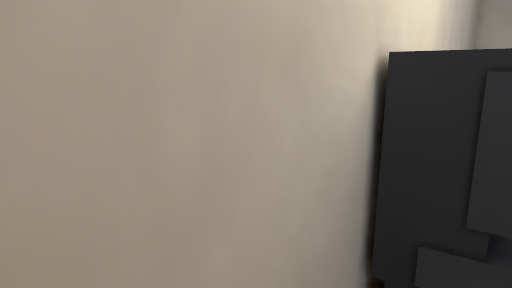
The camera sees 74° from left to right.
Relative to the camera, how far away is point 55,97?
25.3 cm

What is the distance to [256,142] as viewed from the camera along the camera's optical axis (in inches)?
18.95

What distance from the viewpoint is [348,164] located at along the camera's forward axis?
2.699 feet

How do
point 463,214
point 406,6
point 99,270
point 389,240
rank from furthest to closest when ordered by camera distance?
1. point 406,6
2. point 389,240
3. point 463,214
4. point 99,270

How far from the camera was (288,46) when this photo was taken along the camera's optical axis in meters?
0.523

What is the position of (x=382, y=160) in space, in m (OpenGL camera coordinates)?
(0.351, -0.046, -0.949)

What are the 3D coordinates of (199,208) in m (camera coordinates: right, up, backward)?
(-0.066, -0.075, -0.399)

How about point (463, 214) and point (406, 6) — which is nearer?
point (463, 214)

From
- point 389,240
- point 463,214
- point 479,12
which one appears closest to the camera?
point 463,214

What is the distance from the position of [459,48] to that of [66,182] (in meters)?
3.186

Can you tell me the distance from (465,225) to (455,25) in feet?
6.507

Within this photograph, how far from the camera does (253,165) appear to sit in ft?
1.581

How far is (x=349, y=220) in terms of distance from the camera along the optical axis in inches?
34.74

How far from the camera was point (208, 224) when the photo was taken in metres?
0.416

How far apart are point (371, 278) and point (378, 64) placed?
28.17 inches

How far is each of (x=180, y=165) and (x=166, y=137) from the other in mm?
37

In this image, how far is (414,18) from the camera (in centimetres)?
123.8

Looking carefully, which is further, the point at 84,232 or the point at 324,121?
the point at 324,121

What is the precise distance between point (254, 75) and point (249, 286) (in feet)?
1.015

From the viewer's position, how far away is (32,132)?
0.243 metres

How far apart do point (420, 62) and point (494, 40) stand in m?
4.398

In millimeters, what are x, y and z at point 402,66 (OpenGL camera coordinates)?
(377, 199, -881)

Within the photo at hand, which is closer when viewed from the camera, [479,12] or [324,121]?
[324,121]
